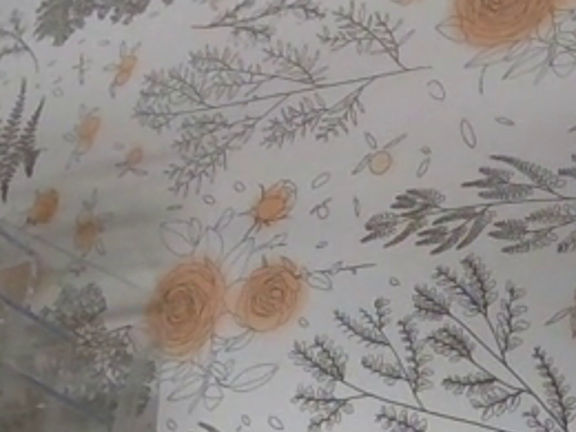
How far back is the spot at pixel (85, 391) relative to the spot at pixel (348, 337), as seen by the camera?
About 61 mm.

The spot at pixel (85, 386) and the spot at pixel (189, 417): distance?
About 60 mm.

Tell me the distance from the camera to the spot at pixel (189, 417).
About 325 mm.

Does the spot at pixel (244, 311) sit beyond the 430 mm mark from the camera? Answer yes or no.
No.

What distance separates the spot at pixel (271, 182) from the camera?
About 348 mm.

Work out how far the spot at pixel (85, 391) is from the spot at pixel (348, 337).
About 125 mm.

